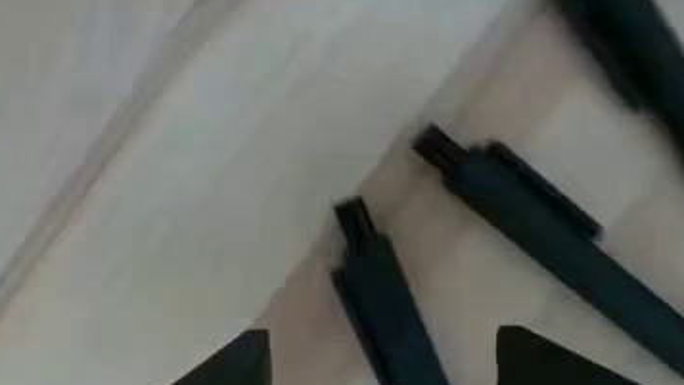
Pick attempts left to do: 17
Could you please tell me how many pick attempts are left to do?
There are 17 pick attempts left to do.

Looking at this photo, would you say the spot at pixel (223, 368) is nearer to the camera than the slim black plastic pen at (416, 368)? Yes or no?
Yes

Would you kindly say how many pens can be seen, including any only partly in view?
There are three pens in view.

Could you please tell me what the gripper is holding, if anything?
Nothing

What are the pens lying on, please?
A pale surface

The spot at pixel (43, 366) is how far from the camera? No need to be exact. Don't use digits.
Five inches

